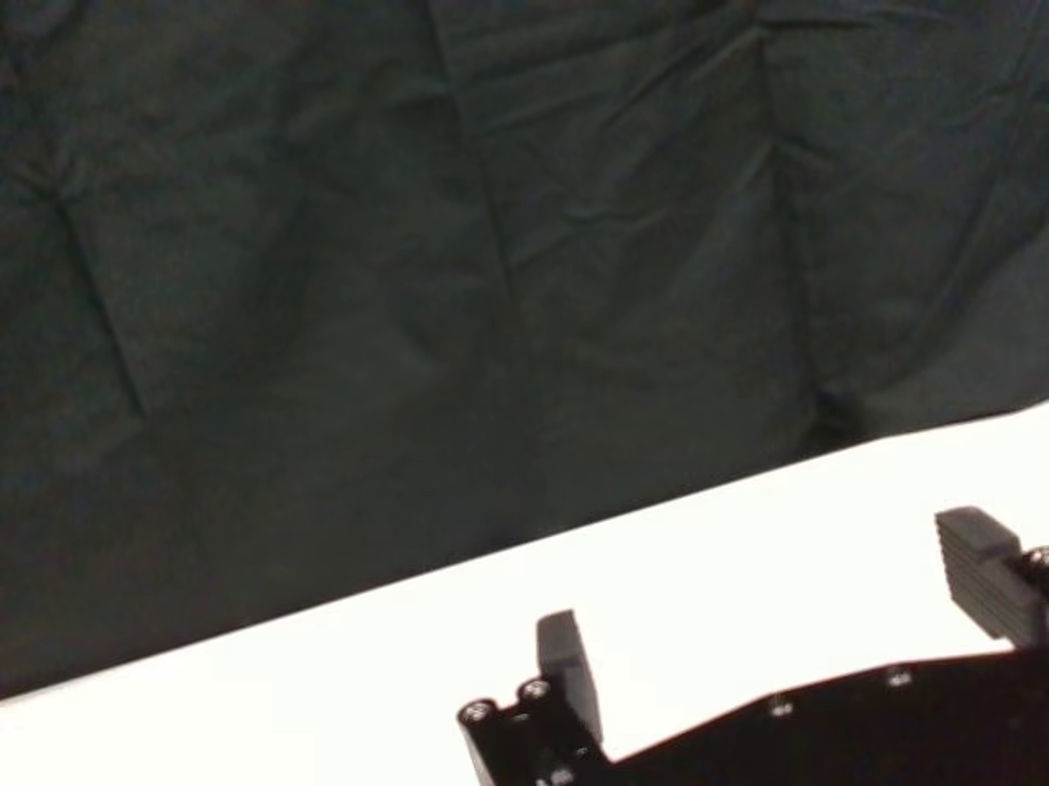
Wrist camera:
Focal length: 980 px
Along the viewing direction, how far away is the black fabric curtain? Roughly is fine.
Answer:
Around 524 millimeters.
